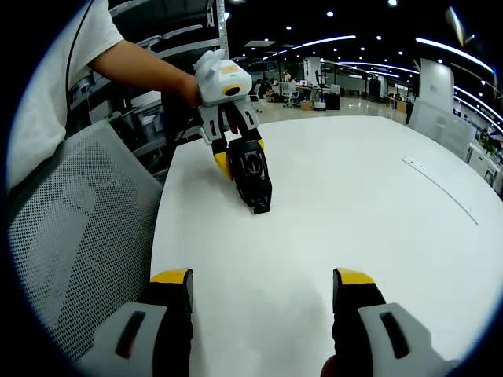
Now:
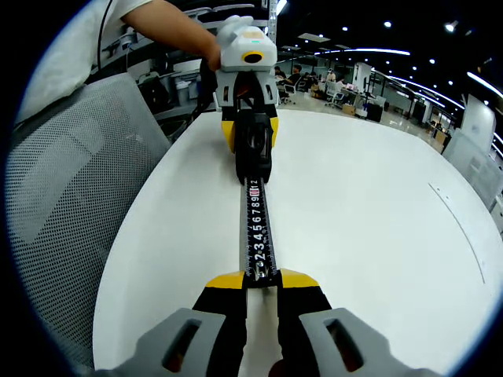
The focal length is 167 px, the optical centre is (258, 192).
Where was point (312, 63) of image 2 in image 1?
[262, 68]
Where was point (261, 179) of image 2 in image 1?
[265, 197]
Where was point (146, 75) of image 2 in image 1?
[109, 116]
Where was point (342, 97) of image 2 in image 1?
[298, 95]
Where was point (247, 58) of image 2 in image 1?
[227, 92]
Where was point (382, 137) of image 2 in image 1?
[349, 127]
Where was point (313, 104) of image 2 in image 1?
[271, 109]
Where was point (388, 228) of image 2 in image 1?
[379, 207]
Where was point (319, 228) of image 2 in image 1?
[326, 224]
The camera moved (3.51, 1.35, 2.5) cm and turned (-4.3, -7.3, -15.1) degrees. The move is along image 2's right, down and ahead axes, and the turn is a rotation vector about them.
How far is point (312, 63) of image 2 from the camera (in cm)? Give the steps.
Same point in image 1: (262, 68)
Lens distortion: too large to triangulate
Depth by eye ≈ 420.6 cm
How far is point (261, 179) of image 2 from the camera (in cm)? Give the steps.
Same point in image 1: (265, 197)
Lens distortion: small
Without the rotation = (265, 197) rotated by (4.3, 7.3, 15.1) degrees = (286, 189)
Parallax in x = 286 - 261 = 25 px
Pixels from centre = 286 - 258 = 28 px
Depth = (focal length * move right - pixels from centre * move ahead) / parallax = (167 * 3.51 - 28 * 2.5) / 25 = (586.17 - 70) / 25 = 516.17 / 25 = 20.6 cm
